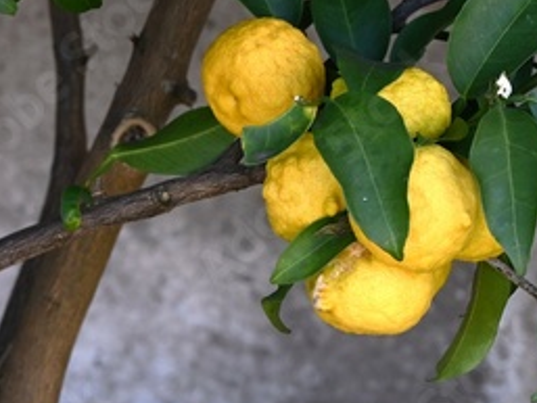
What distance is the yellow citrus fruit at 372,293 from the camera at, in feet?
4.0 feet

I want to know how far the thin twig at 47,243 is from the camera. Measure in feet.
4.3 feet

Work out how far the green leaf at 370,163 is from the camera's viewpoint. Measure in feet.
3.8 feet

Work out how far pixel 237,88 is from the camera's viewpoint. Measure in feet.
4.1 feet

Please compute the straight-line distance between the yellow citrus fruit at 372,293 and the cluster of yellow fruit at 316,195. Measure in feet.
0.2 feet

